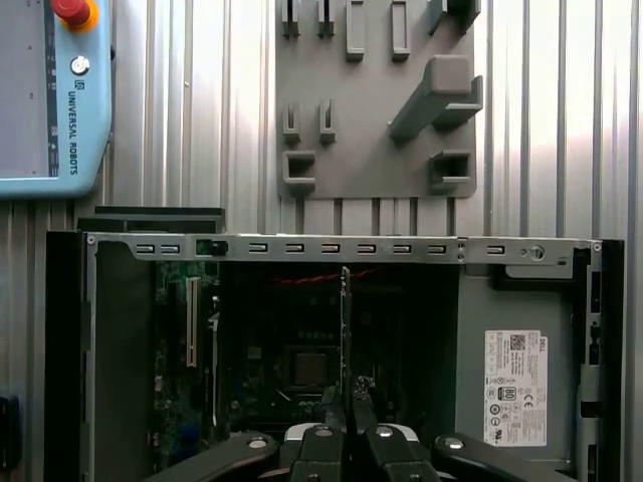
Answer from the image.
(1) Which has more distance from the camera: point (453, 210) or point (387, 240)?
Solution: Point (453, 210)
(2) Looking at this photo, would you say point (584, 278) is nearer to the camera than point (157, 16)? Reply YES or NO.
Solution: YES
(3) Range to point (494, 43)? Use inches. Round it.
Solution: Roughly 16 inches
